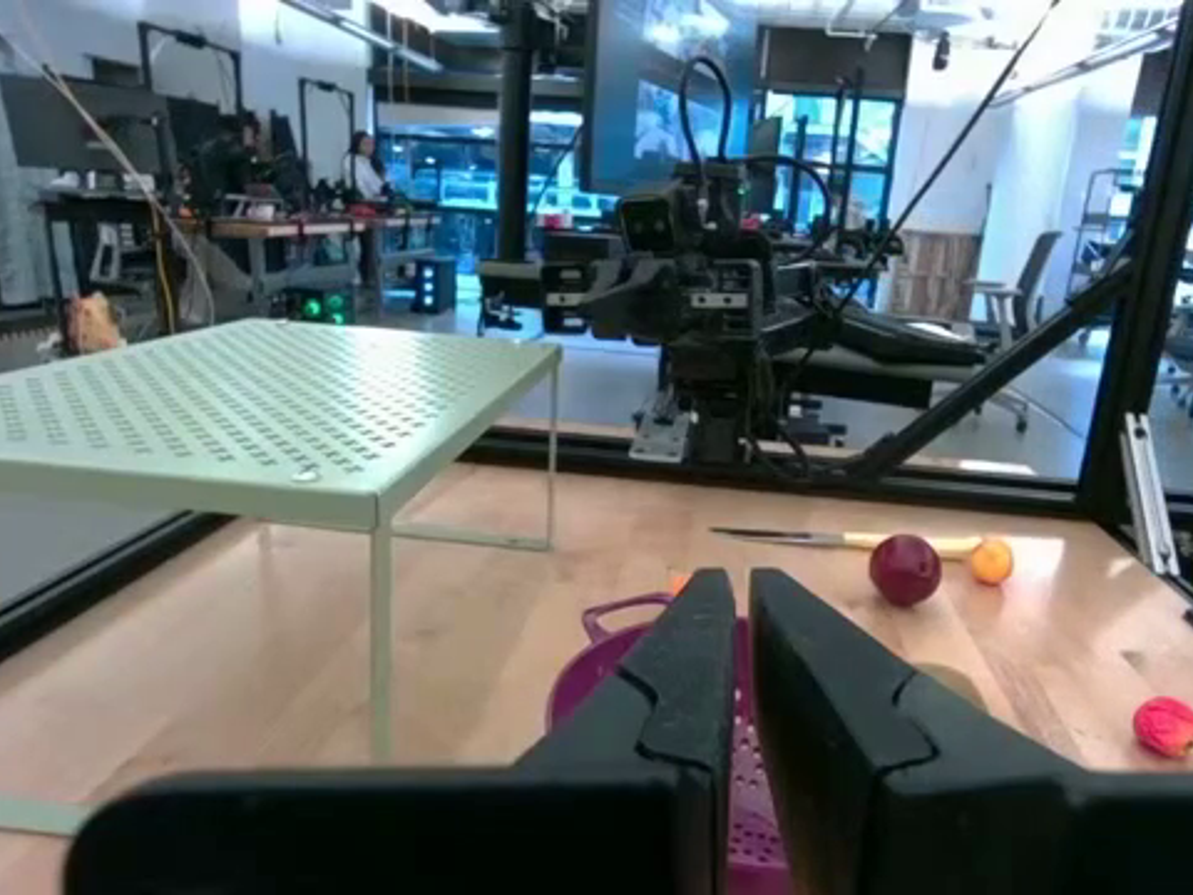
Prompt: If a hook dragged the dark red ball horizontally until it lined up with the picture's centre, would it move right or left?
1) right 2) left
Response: 2

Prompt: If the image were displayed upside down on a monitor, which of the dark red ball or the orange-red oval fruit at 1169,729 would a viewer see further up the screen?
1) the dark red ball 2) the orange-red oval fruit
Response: 2

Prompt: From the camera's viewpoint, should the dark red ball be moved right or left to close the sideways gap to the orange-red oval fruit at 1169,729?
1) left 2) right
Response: 2

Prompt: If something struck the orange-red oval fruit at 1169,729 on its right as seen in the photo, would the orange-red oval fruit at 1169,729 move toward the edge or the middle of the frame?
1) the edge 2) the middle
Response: 2

